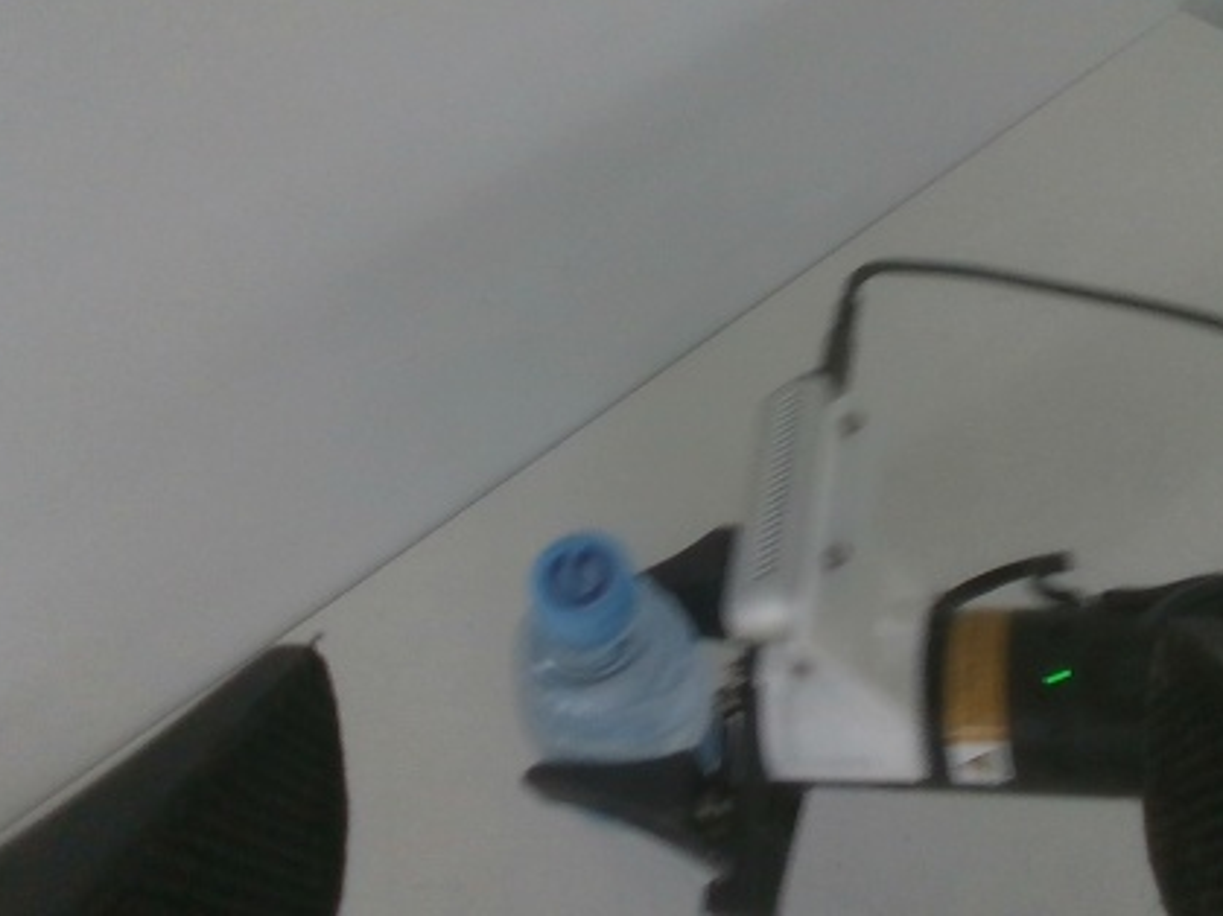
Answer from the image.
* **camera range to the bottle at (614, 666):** 41 cm
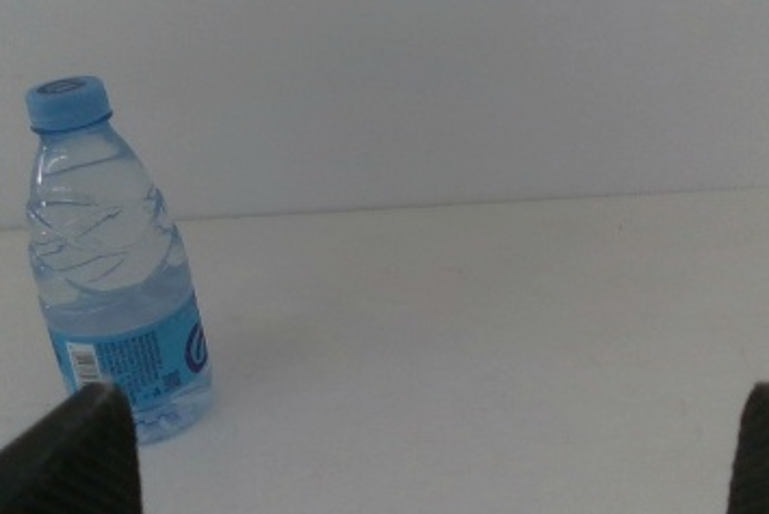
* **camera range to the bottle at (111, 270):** 41 cm
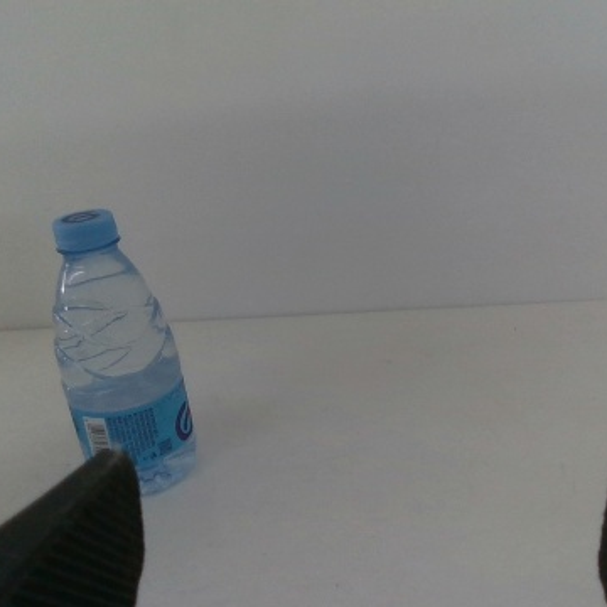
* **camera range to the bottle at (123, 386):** 41 cm
